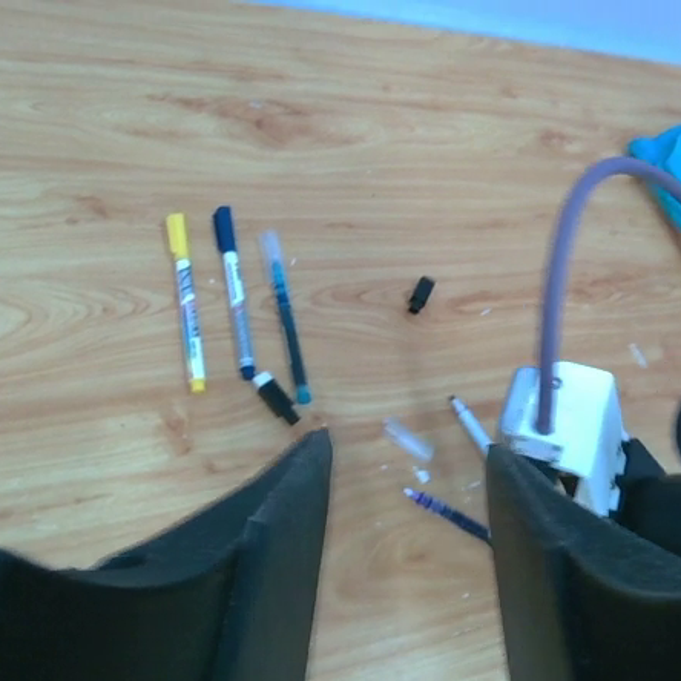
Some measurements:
Turned upside down by a half turn, would the image show the white pen seen at [463, 413] in its right half?
A) no
B) yes
Answer: A)
After a left-right flip of the image, is the yellow-ended pen seen at [177, 221] to the right or left of the white pen seen at [463, 413]?
A) right
B) left
Answer: A)
For the longest reach from an image edge to the yellow-ended pen seen at [177, 221], should the arm enter from the left or right edge?
A) right
B) left
Answer: A)
A caption banner slides in from one edge of the photo. From which edge, top or bottom, must it come to cover the yellow-ended pen seen at [177, 221] before the white pen seen at [463, 413]?
A) top
B) bottom
Answer: A)
